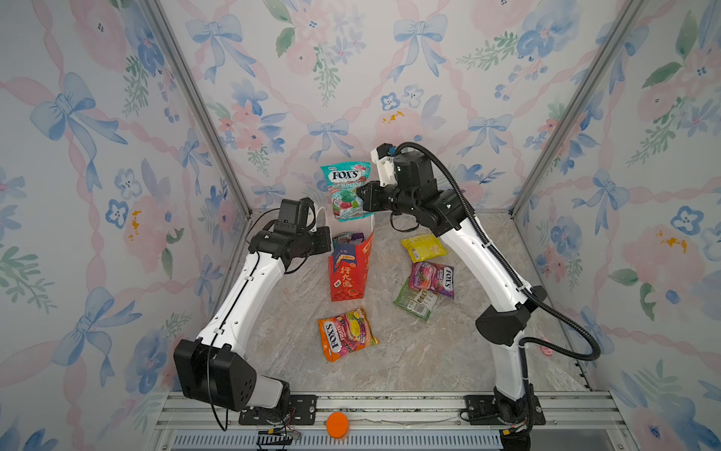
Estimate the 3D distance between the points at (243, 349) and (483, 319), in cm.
43.5
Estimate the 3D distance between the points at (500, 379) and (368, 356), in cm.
36.5
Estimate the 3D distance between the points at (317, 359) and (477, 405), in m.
0.462
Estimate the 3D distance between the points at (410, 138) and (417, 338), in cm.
69.0
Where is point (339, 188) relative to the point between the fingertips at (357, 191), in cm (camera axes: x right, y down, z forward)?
-4.9, -1.1, 3.1
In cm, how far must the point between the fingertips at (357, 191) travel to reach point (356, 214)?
7.0
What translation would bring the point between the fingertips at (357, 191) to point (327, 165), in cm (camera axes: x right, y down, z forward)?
-8.0, -7.3, 2.8
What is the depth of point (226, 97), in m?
0.892
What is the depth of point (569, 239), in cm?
94.6
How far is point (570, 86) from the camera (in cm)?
86.3
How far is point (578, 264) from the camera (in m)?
0.905
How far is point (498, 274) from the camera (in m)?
0.492
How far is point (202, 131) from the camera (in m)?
0.937
